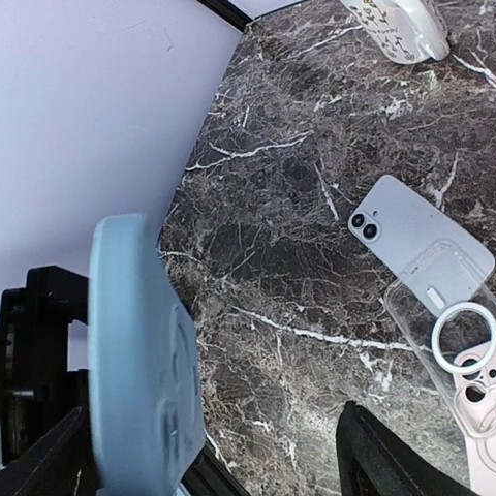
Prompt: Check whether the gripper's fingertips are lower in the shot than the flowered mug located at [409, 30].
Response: yes

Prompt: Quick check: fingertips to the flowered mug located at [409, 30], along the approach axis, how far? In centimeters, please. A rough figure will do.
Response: 28 cm

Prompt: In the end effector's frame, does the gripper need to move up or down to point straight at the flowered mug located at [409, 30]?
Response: up

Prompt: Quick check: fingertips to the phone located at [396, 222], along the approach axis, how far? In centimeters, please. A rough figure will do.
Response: 22 cm

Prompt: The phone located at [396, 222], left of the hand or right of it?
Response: right

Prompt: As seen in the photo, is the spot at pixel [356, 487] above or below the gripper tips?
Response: below

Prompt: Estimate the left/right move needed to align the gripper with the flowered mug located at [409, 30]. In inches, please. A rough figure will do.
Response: 7 in to the right

